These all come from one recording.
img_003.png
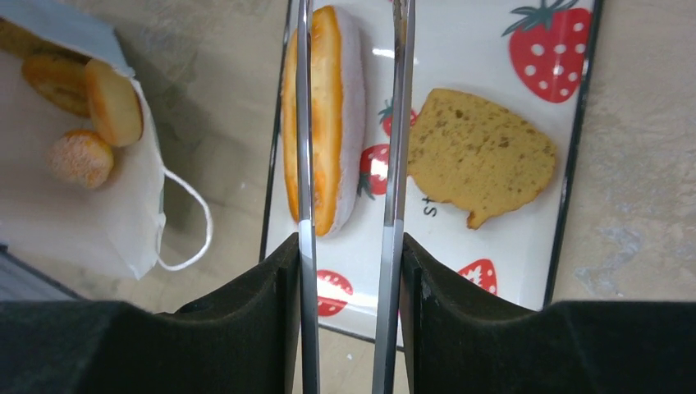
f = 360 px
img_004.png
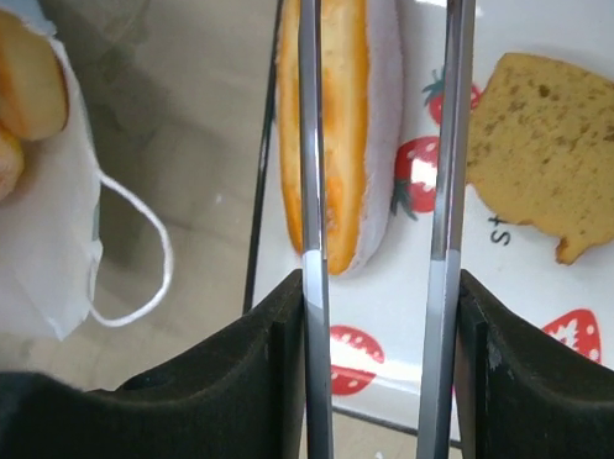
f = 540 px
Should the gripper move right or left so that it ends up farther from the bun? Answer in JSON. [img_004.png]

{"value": "right"}

